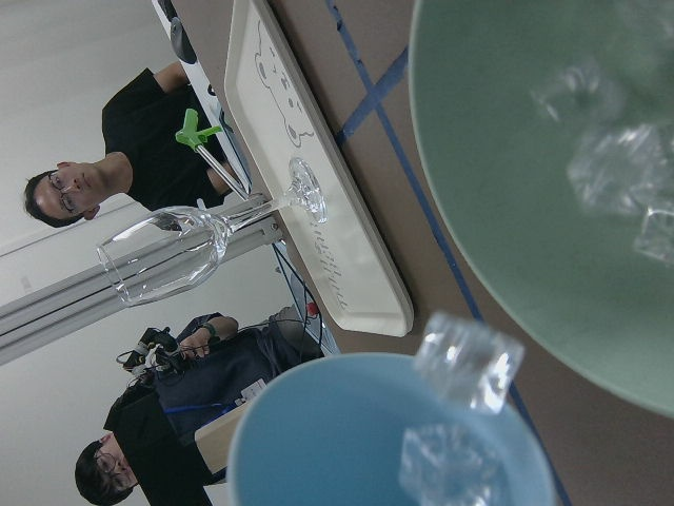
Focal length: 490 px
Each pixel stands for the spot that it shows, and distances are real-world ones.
d(the point at <344, 65>, the point at <666, 42>): 20.8 cm.
d(the point at <380, 199>, the point at <451, 141>): 18.5 cm.
d(the point at <599, 162>, the point at <453, 265>): 14.6 cm.
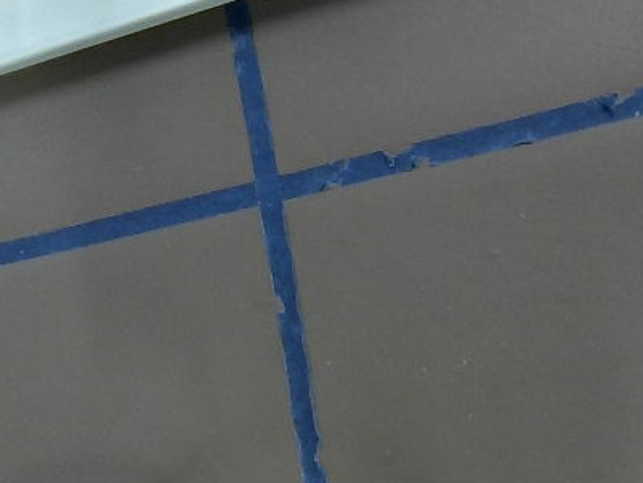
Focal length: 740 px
d(the point at <294, 379>, the point at <544, 352>): 9.4 cm.
d(the point at <420, 334>, the point at <523, 228>): 5.3 cm.
d(the point at <351, 93>, the point at <151, 53>): 8.9 cm.
